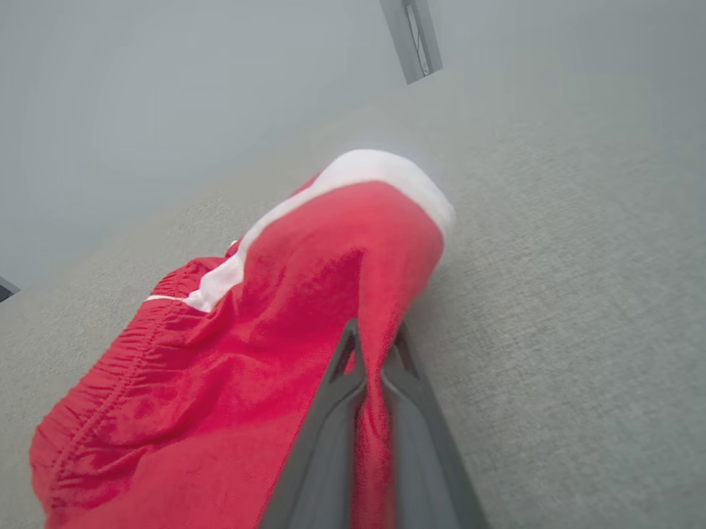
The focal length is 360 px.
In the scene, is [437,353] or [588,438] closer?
[588,438]

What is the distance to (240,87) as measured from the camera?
589mm

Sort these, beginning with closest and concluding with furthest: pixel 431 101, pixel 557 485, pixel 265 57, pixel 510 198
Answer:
pixel 557 485 < pixel 510 198 < pixel 431 101 < pixel 265 57

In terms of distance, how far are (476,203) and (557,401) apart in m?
0.095

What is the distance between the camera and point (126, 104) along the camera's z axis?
592 mm

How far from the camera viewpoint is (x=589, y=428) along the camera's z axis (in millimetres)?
96

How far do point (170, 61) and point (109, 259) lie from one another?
1.153 feet

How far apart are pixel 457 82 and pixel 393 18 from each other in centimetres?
36.4

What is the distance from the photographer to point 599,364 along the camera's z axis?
0.103 metres

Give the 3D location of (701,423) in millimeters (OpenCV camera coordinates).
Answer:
(89, 41, 85)

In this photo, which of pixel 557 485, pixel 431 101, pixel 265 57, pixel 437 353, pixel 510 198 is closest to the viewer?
pixel 557 485

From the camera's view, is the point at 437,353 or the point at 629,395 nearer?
the point at 629,395

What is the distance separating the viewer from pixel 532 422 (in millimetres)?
103

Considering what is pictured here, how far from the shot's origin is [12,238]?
2.413ft

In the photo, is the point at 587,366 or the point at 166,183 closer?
the point at 587,366

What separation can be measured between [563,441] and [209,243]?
0.833ft

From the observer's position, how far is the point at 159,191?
69.8 centimetres

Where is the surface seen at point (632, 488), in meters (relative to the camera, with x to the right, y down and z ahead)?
(0.070, 0.056, 0.086)

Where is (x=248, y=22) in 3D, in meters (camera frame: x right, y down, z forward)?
(-0.152, -0.355, 0.531)

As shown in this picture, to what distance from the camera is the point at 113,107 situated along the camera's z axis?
593 millimetres

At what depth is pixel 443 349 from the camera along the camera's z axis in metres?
0.128

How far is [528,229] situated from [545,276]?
0.025m

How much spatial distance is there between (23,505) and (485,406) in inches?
9.46
